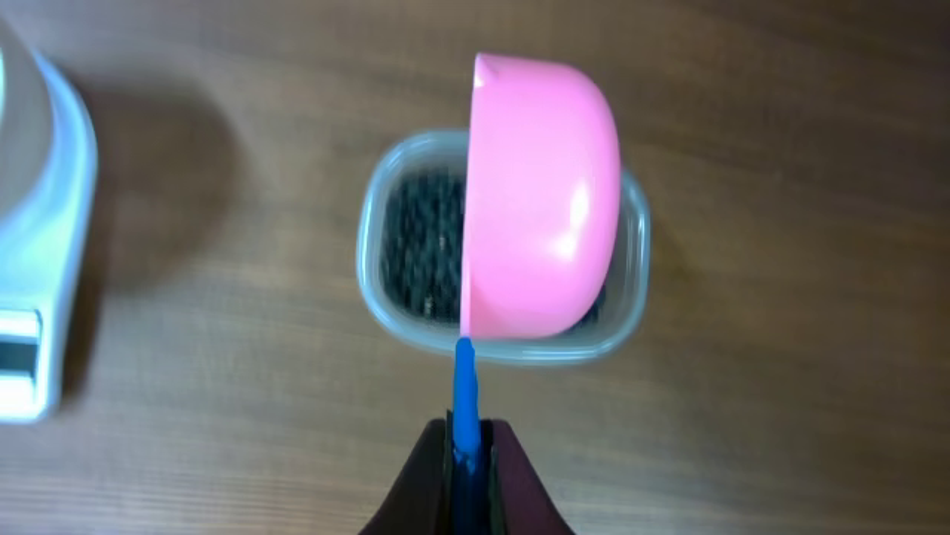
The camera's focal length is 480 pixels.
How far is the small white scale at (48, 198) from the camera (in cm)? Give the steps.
True span ≈ 20.7 cm
Opposite edges: (48, 63), (48, 412)
Span in the image = 412 - 63 = 349 px
Depth = focal length × true span / span in the image = 480 × 20.7 / 349 = 28.5 cm
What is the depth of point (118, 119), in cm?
30.8
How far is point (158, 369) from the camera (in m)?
0.30
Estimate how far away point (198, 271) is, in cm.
30.7
